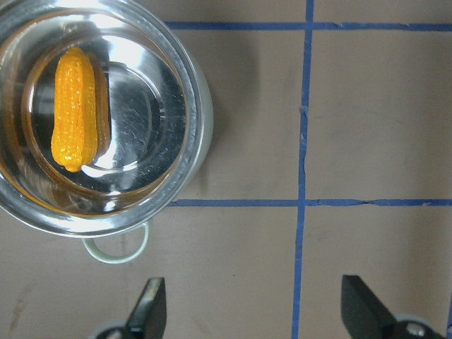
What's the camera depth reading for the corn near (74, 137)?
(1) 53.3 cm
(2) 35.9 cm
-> 2
